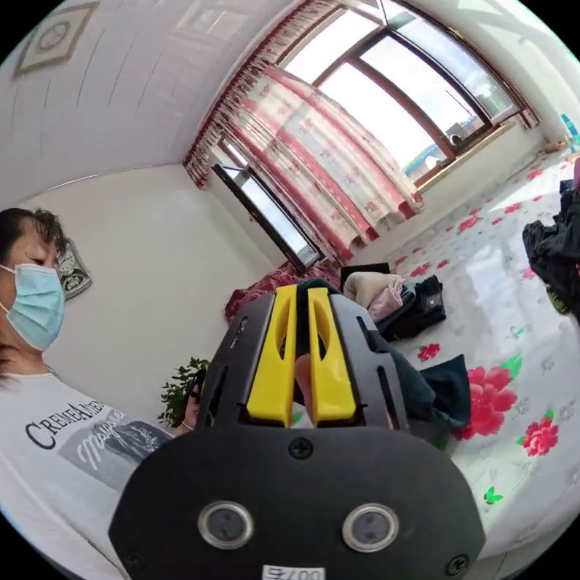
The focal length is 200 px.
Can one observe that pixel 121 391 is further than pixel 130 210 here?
No

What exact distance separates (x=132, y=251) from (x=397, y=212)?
2.669 meters

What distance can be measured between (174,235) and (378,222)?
2.214m

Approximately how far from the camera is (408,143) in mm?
1585

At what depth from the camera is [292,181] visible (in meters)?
2.158

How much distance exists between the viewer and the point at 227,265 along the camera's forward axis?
2338 mm

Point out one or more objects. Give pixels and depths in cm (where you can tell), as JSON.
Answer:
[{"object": "curtain", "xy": [321, 153], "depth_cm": 188.9}, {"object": "bedsheet", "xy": [524, 342]}, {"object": "potted plant", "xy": [179, 386]}]

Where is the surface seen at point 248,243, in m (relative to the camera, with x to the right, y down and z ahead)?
(-0.576, -0.644, 2.745)

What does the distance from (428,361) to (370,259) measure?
167.1cm

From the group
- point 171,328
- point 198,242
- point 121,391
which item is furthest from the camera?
point 198,242

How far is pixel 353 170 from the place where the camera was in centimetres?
183.8

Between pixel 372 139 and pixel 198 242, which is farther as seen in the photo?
pixel 198 242

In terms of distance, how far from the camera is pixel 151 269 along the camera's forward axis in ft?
5.598

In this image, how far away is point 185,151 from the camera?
2259mm

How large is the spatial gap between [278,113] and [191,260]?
76.47 inches

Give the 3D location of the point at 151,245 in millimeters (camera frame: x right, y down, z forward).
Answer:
(-1427, -455, 1782)

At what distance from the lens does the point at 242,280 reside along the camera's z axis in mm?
2394

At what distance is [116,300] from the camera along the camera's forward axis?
137.4cm
